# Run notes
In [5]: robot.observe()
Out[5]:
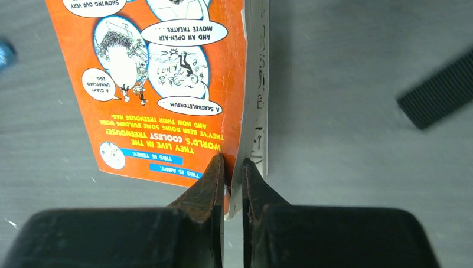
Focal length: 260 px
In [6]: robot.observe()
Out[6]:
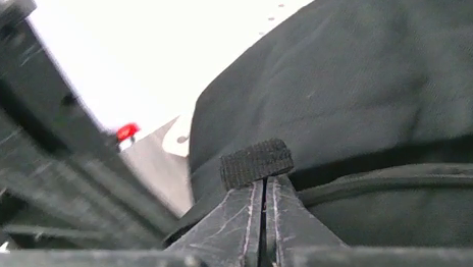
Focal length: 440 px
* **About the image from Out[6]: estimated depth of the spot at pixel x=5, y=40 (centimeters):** 16.4
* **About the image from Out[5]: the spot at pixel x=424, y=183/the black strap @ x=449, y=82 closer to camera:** black strap @ x=449, y=82
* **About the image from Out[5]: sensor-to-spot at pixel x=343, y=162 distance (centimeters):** 16.3
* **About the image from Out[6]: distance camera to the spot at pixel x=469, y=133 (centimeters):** 16.7
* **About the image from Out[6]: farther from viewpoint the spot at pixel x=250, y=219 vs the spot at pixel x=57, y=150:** spot at pixel x=57, y=150
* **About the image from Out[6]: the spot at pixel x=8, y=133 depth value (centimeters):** 16.3
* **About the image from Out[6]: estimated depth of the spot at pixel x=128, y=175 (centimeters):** 18.6
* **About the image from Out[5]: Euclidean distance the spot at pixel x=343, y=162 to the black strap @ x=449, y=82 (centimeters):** 6.9
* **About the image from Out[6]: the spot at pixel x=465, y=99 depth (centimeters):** 17.2
